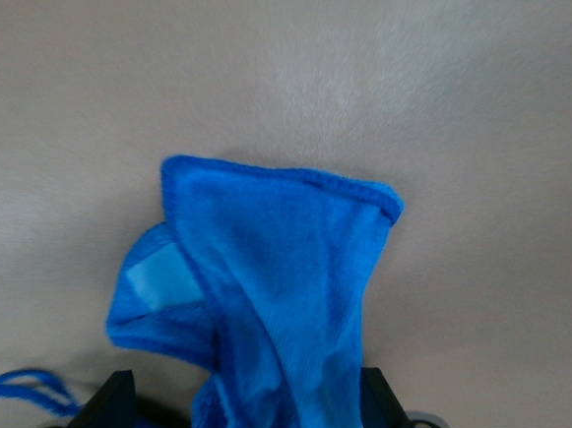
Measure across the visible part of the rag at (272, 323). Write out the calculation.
True size ≈ 11.1 cm
Opposite edges: (114, 295), (361, 340)
Size in pixels = √((361 - 114)² + (340 - 295)²) = 251 px
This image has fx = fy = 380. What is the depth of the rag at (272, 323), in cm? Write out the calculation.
Depth = focal length · true size / size in pixels = 380 · 11.1 / 251 = 16.8 cm
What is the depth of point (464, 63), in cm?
16.0
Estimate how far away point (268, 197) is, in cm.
15.6
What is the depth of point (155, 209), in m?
0.172
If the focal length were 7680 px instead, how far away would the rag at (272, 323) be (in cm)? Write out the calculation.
Depth = focal length · true size / size in pixels = 7680 · 11.1 / 251 = 339.6 cm
